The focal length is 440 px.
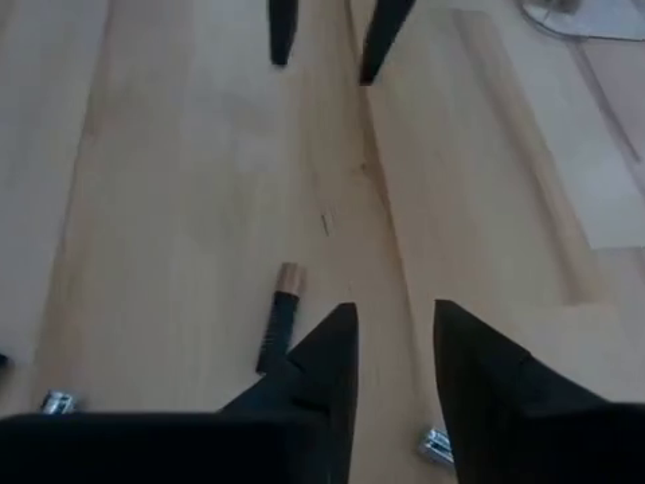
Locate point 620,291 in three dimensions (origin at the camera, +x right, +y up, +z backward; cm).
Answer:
(13.4, -2.2, -18.8)

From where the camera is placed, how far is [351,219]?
7.64 inches

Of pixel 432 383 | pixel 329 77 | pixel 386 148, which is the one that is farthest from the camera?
pixel 329 77

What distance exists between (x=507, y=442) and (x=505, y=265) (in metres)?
0.14

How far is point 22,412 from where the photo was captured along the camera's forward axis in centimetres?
14.8

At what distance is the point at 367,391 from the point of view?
0.523 ft

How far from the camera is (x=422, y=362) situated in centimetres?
16.6

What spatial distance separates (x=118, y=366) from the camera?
0.516ft

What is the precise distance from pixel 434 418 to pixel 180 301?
10.4cm

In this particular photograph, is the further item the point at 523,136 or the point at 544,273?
the point at 523,136

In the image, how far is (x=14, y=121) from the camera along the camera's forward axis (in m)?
0.20

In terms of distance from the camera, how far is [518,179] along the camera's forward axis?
0.21m

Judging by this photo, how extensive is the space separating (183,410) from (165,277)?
0.168ft

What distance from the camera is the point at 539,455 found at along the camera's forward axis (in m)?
0.05

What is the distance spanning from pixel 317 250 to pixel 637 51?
259 mm

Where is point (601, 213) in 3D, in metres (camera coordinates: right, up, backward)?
(0.138, 0.014, -0.209)

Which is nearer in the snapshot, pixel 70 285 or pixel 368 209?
pixel 70 285

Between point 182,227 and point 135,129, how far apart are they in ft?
0.19

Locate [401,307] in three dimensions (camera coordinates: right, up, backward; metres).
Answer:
(0.032, -0.026, -0.176)

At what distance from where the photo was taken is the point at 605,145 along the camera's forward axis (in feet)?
0.76

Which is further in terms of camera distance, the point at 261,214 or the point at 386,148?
the point at 386,148

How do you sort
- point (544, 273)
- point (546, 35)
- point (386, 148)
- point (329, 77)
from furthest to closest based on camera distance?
point (546, 35), point (329, 77), point (386, 148), point (544, 273)
